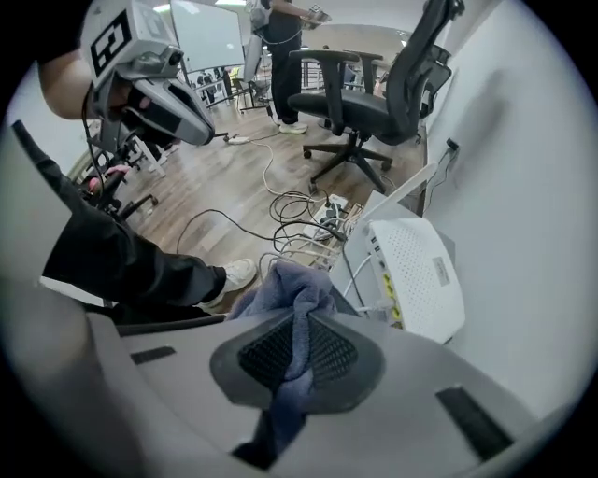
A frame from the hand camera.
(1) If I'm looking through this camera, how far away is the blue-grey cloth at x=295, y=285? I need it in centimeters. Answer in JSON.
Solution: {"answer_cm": 11}
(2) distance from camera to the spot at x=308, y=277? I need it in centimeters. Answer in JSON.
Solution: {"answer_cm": 11}
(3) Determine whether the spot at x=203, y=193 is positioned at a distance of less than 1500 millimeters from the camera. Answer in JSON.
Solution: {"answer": true}
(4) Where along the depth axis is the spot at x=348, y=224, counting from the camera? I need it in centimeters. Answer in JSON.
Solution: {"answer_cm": 26}
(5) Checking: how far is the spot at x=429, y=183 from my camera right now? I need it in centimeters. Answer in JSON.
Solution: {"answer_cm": 67}
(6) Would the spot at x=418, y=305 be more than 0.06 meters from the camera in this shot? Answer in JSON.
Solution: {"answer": true}
